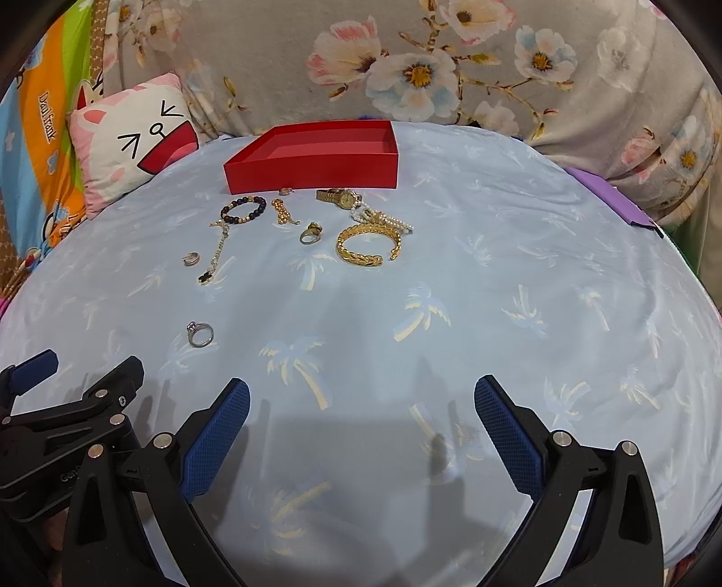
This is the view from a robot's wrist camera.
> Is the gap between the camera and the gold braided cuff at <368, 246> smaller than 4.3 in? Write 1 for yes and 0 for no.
0
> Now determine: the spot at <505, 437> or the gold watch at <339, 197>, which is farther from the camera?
the gold watch at <339, 197>
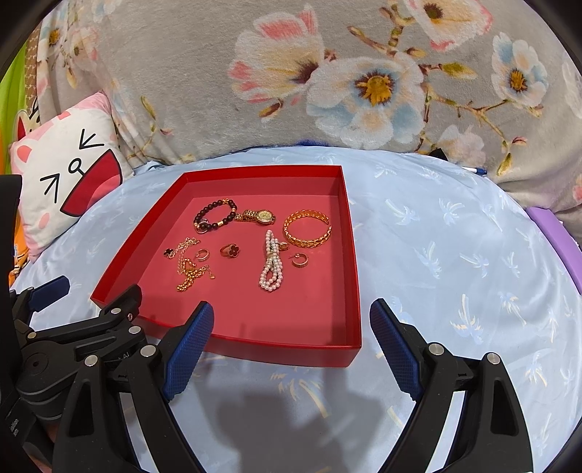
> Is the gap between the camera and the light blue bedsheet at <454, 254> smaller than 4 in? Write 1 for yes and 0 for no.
0
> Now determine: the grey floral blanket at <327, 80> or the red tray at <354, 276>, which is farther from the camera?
the grey floral blanket
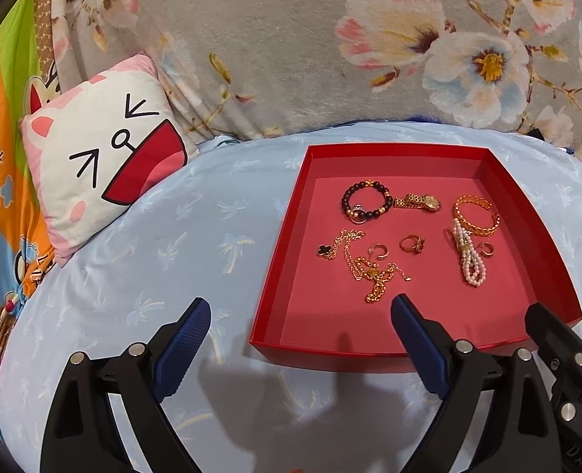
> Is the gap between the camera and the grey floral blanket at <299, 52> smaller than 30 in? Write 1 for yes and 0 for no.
1
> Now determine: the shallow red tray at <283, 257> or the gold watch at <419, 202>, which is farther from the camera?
the gold watch
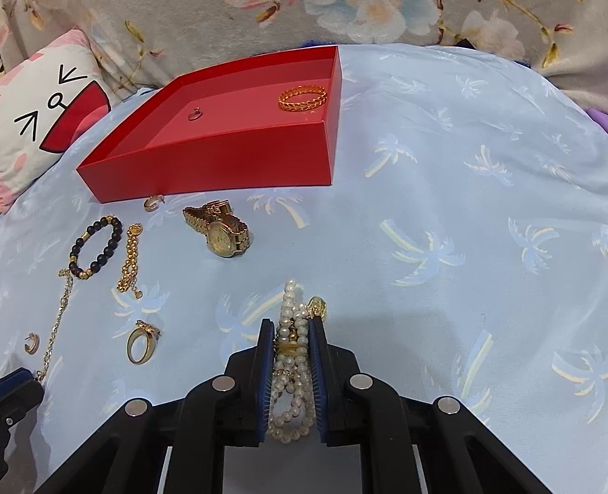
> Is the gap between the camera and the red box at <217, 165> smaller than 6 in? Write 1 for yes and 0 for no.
0
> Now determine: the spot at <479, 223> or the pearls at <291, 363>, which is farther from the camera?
the spot at <479, 223>
